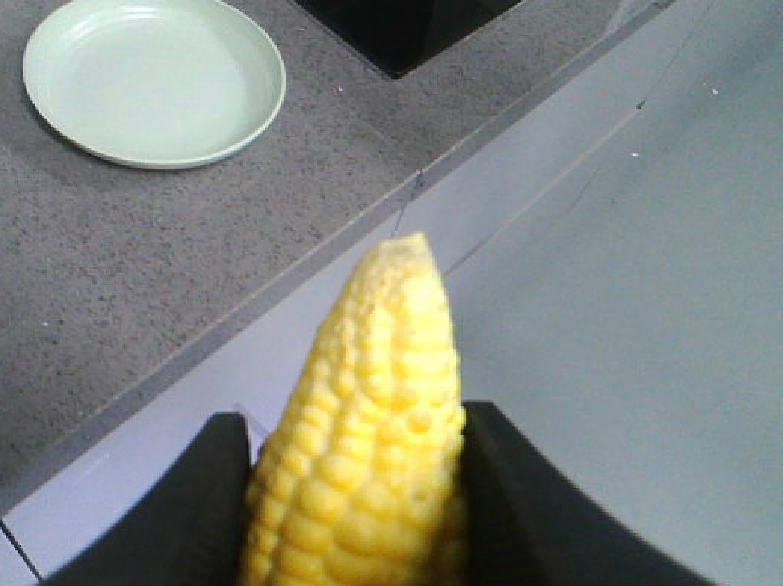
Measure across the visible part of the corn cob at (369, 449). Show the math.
Physical size: about 2.8 cm
Endpoints: (263, 449), (460, 449)
Size in pixels = 460 - 263 = 197 px
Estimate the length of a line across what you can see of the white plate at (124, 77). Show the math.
Physical size: about 19.8 cm
Endpoints: (23, 77), (284, 77)
Size in pixels = 284 - 23 = 261 px
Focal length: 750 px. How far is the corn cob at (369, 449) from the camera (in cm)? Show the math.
Depth = focal length * physical size / size in pixels = 750 * 2.8 / 197 = 10.7 cm
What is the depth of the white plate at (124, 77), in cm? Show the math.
Depth = focal length * physical size / size in pixels = 750 * 19.8 / 261 = 56.9 cm
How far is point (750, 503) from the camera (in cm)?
148.5
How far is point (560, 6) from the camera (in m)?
0.786
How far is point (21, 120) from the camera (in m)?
0.570
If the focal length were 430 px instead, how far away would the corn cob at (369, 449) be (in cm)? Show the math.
Depth = focal length * physical size / size in pixels = 430 * 2.8 / 197 = 6.1 cm
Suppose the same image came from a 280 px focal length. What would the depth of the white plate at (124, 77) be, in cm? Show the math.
Depth = focal length * physical size / size in pixels = 280 * 19.8 / 261 = 21.2 cm
